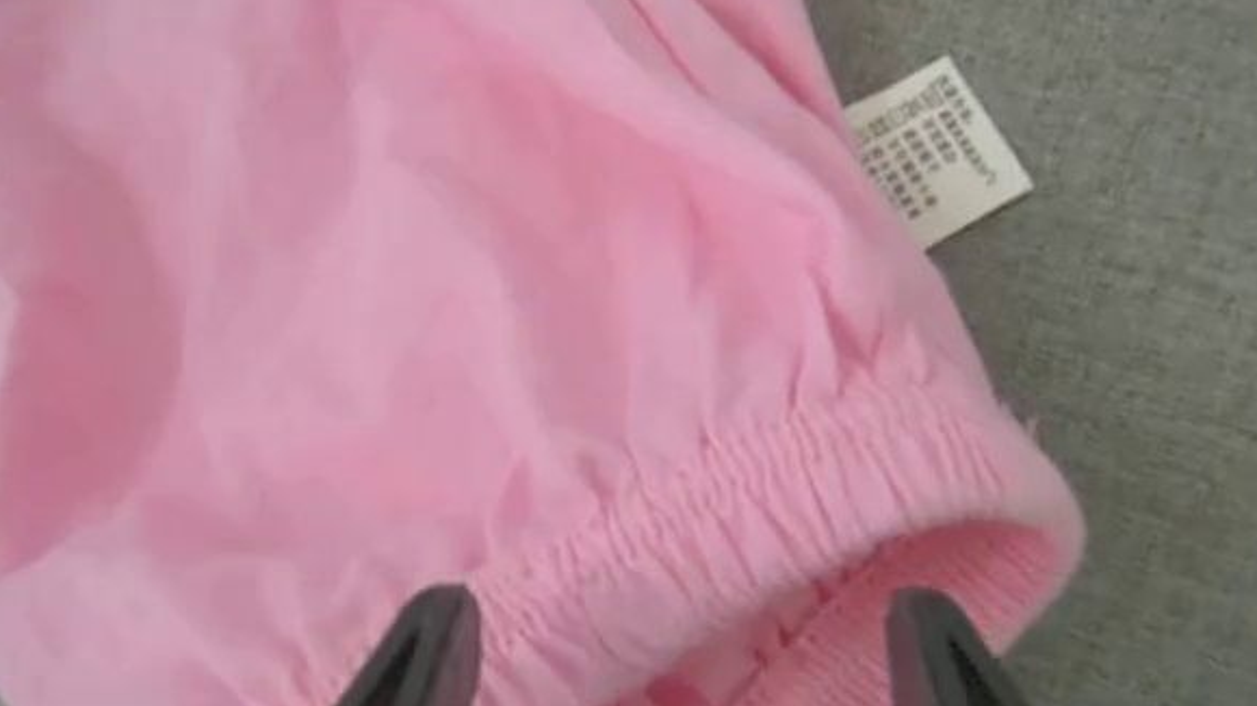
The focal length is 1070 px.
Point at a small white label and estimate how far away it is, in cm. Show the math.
Pixel: (941, 152)
Edge pixels: (893, 84), (977, 221)
Span in the image = √((977 - 893)² + (221 - 84)²) = 161 px
Physical span ≈ 2.5 cm
Depth = focal length · physical span / span in the image = 1070 · 2.5 / 161 = 16.6 cm
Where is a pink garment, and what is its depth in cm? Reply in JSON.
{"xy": [343, 250], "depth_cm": 16.9}
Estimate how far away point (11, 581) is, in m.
0.16
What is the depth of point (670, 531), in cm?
12.1
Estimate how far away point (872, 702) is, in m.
0.13
